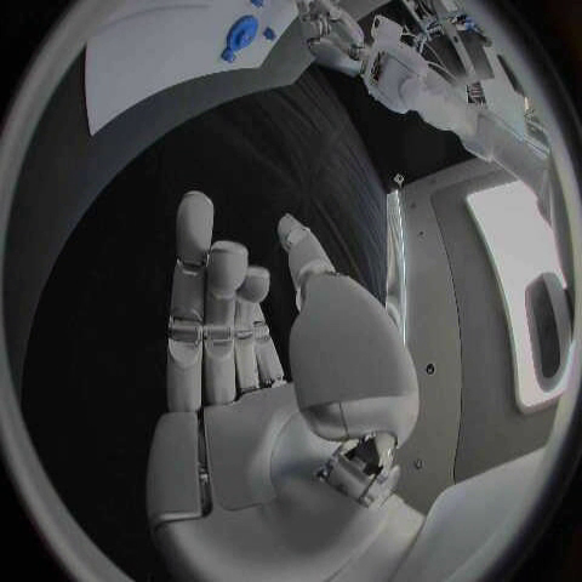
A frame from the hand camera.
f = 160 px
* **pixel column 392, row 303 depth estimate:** 50.8 inches
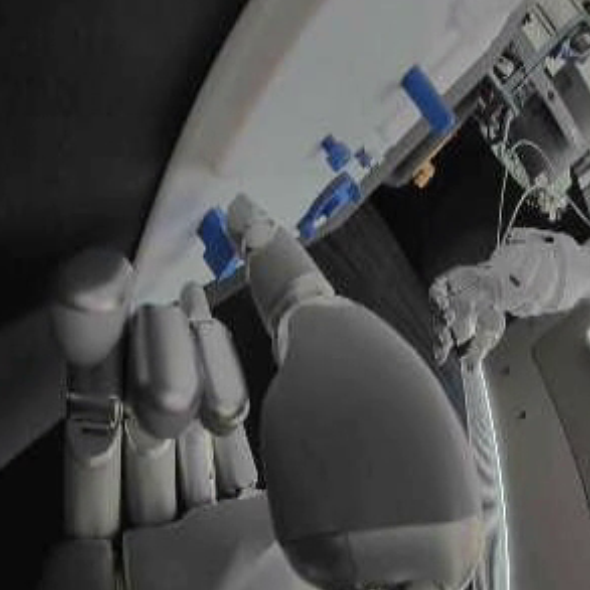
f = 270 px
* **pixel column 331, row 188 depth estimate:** 11.3 inches
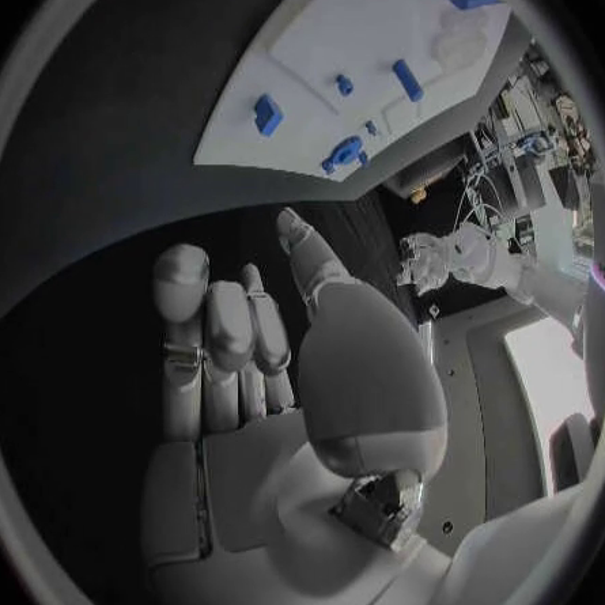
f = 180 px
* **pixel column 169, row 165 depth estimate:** 5.2 inches
